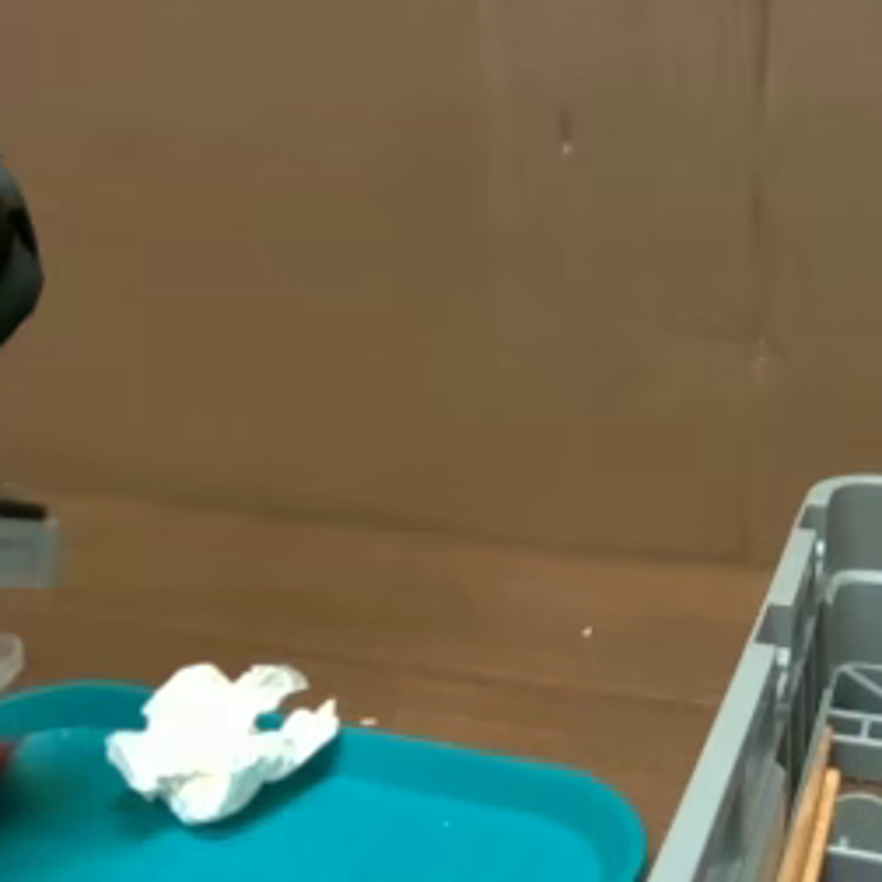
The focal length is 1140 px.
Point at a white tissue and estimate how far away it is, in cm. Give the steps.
Pixel: (197, 761)
Endpoints: (163, 797), (291, 669)
Apparent size = sqrt((291 - 163)**2 + (797 - 669)**2) = 181 px
Real size ~ 6.6 cm
Depth = focal length * real size / apparent size = 1140 * 6.6 / 181 = 41.6 cm
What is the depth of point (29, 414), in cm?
79.2
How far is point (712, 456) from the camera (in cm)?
62.2
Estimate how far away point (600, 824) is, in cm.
41.0
